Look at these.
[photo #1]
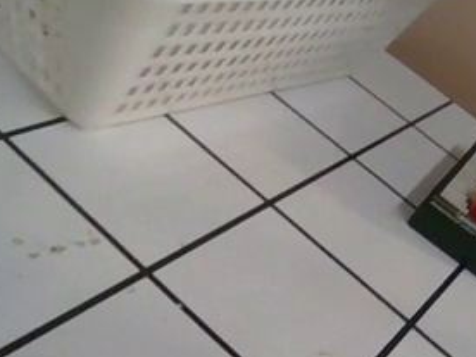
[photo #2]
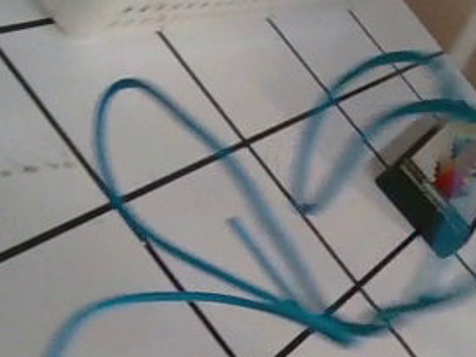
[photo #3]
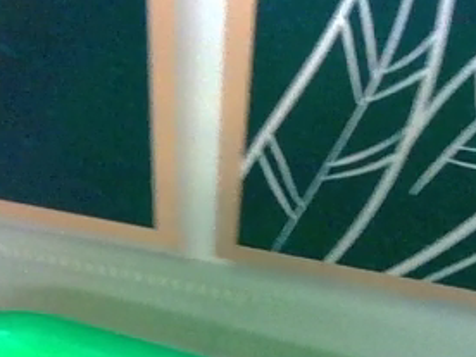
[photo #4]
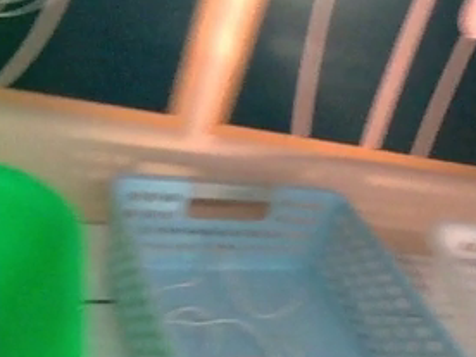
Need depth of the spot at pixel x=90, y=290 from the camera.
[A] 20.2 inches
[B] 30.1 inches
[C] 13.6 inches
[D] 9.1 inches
[A]
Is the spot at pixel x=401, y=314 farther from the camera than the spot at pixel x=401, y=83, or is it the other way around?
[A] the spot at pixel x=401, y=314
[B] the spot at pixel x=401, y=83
[B]
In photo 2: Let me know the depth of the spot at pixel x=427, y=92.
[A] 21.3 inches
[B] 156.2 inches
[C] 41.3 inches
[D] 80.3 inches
[A]
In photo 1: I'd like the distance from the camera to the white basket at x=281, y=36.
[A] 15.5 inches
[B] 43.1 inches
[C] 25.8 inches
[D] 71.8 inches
[A]
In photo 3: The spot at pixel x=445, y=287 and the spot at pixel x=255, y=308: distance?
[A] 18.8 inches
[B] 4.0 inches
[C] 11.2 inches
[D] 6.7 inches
[B]
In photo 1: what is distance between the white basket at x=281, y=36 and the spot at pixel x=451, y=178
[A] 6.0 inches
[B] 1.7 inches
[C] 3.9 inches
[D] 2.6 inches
[A]
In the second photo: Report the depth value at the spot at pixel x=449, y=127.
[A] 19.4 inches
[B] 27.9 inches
[A]
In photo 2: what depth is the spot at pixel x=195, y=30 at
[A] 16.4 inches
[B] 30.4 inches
[A]
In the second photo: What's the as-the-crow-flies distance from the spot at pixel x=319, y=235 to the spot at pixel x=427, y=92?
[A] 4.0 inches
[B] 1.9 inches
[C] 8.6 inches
[C]
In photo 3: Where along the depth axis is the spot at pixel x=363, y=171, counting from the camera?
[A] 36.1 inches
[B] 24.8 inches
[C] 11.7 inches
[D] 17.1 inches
[C]
